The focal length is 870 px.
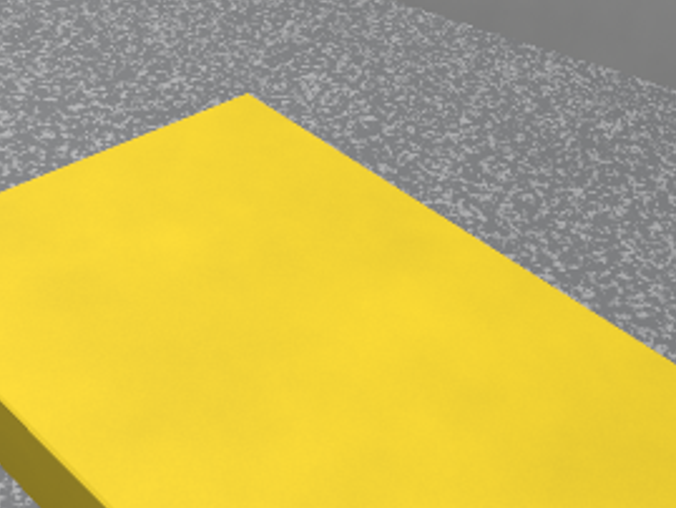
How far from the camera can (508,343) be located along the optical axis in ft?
0.712

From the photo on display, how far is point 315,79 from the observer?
0.383 m

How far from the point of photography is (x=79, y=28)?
15.58 inches

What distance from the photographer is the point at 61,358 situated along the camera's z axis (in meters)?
0.201

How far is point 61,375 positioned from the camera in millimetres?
197

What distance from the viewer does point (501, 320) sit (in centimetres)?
22.3

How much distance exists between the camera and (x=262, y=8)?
42.9 centimetres

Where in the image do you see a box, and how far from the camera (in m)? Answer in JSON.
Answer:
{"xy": [345, 456], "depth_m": 0.186}
